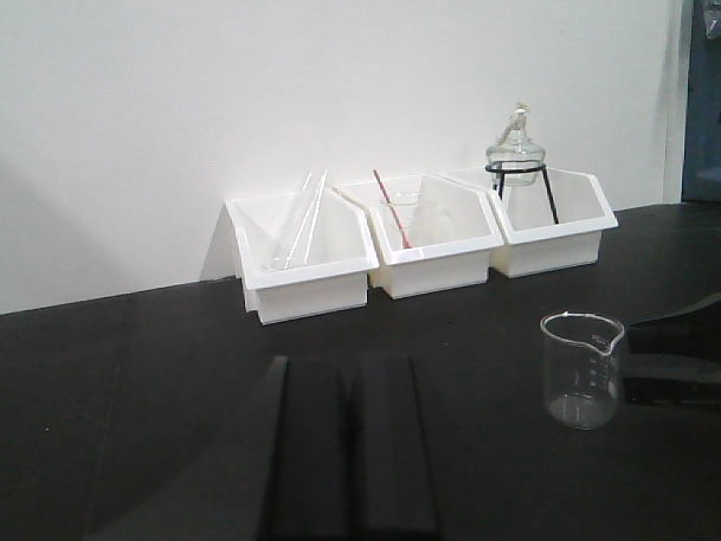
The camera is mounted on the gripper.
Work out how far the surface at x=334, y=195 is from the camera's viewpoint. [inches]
31.5 inches
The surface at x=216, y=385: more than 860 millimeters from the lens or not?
no
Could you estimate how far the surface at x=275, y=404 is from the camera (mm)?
97 millimeters
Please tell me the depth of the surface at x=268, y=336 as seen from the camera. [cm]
64.9 centimeters
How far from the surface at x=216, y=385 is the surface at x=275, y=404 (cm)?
48.0 centimeters
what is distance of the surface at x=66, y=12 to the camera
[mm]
709 millimeters
